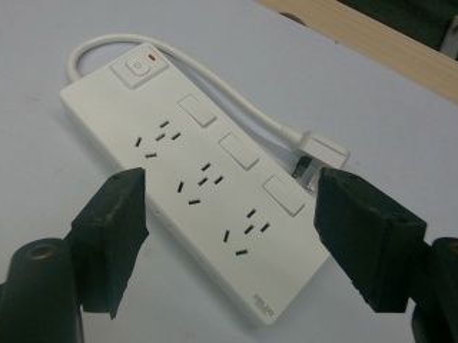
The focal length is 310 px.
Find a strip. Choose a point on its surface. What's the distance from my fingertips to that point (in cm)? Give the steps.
Where the fingertips would meet: pixel (227, 189), depth ≈ 11.2 cm
Strip: pixel (201, 187), depth ≈ 20.9 cm
Forward = object depth − fingertip depth = 20.9 − 11.2 = 9.7 cm
Right of the fingertips ≈ -1.0 cm
Down from the fingertips ≈ 0.5 cm
Distance = √(forward² + right² + down²) = √(9.7² + (-1.0)² + 0.5²) = 9.8 cm
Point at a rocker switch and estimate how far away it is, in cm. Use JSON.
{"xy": [138, 67], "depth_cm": 24.0}
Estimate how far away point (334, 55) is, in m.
0.307
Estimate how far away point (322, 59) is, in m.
0.303
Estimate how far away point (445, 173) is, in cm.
26.8
